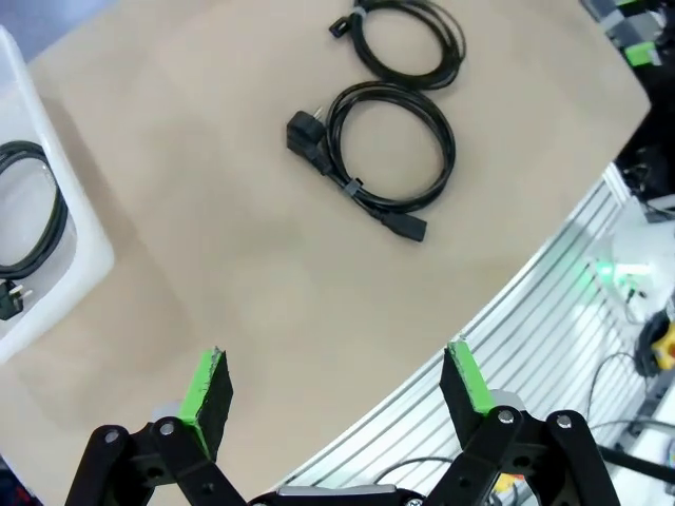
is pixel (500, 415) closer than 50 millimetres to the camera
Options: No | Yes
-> No
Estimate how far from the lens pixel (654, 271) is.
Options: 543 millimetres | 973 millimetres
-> 543 millimetres
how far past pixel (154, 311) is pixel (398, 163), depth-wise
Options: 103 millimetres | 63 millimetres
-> 63 millimetres
